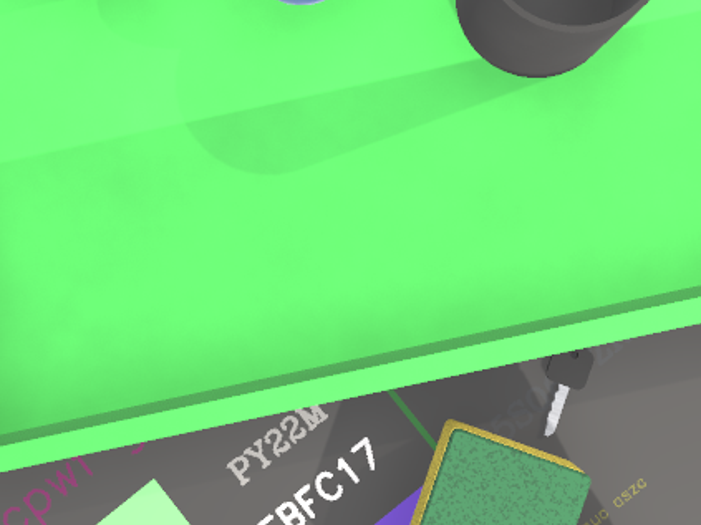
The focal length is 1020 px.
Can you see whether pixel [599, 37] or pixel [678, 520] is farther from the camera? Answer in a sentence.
Pixel [678, 520] is further.
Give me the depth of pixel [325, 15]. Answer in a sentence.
It's 52.4 centimeters away.
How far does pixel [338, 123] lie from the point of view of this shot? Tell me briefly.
Roughly 52.3 centimeters from the viewpoint.
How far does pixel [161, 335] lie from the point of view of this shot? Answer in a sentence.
That's 52.1 centimeters.
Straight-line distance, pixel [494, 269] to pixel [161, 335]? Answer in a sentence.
I get 17.4 centimeters.
